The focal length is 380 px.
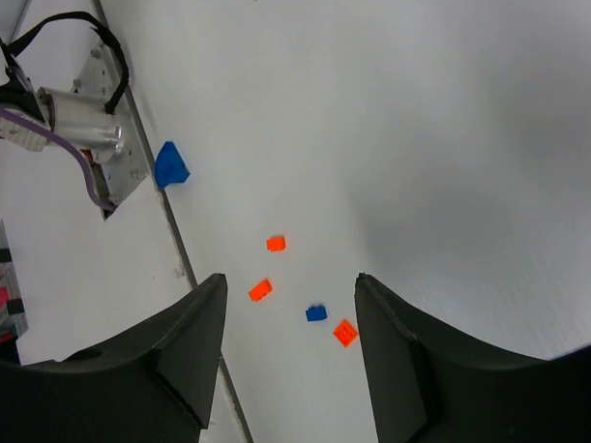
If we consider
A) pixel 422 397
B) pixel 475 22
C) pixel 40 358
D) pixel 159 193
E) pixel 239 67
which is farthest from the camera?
pixel 40 358

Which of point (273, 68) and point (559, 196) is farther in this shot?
point (273, 68)

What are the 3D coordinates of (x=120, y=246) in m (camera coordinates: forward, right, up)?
(0.501, -0.231, -0.033)

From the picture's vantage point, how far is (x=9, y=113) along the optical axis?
374 mm

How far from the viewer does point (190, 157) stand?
0.410 m

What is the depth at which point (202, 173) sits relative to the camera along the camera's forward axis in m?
0.400

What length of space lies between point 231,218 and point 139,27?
0.268 m

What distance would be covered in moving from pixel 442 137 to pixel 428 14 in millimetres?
83

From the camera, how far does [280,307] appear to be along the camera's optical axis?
13.69 inches

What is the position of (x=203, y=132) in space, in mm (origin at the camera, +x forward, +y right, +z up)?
(396, -95, 93)

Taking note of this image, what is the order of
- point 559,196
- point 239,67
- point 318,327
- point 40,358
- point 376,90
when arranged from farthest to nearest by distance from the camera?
point 40,358 > point 239,67 > point 318,327 > point 376,90 > point 559,196

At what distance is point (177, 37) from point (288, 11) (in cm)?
15.2

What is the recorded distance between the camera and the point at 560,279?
21.8cm

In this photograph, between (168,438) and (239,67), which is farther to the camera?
(239,67)

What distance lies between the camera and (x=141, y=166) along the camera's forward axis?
1.487 ft

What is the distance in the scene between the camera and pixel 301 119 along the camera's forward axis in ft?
1.051

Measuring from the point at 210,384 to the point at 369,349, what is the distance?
0.168ft

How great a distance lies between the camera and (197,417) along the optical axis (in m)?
0.101

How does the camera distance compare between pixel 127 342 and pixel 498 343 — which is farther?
pixel 498 343

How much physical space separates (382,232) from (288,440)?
22.1cm

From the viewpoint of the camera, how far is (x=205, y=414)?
0.112 metres

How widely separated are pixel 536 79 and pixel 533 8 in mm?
41

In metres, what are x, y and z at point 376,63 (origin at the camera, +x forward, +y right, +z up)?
(0.277, 0.059, 0.115)
